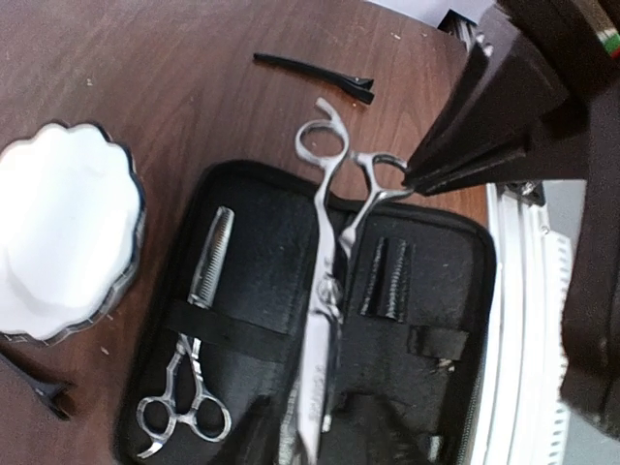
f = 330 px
Moving the white bowl @ (72, 199) the least distance sideways to touch a side border, which border, right or left, would it touch?
A. right
B. left
Answer: B
To pass between the silver toothed blade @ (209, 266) and the thin black clip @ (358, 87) without going around either, which side of the silver toothed blade should the fingers skim past, left or right?
A. right
B. left
Answer: A
Would the test x < width / 2 evaluate to true for the white bowl @ (72, 199)?
A. yes
B. no
Answer: A
Once the picture is given a quarter turn to the right, is the silver toothed blade positioned lower or higher than the thin black clip?
A. higher
B. lower
Answer: A
If a horizontal line sweeps down the photo from its top edge, which would it touch first, the thin black clip or the silver toothed blade?
A. the silver toothed blade
B. the thin black clip
Answer: B
